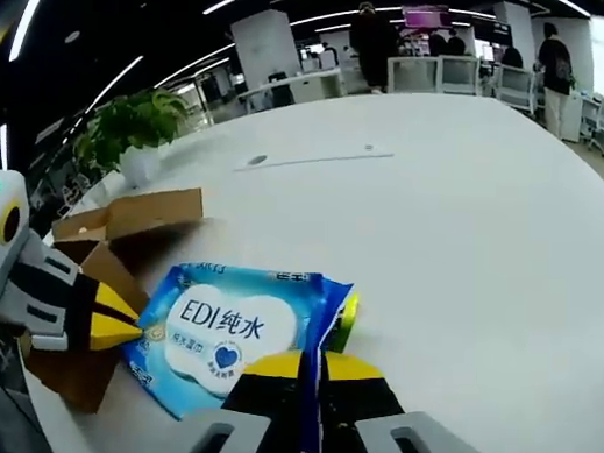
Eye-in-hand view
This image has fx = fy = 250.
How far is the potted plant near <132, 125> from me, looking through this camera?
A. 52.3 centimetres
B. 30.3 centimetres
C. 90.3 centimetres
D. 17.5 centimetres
A
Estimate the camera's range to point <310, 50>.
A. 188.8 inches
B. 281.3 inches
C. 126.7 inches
A
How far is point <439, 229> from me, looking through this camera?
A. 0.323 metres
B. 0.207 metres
B
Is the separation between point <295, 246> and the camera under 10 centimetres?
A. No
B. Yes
A
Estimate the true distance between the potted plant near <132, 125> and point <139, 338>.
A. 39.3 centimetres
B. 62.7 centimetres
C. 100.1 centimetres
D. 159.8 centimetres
B
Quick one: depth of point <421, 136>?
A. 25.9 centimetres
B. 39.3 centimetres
B
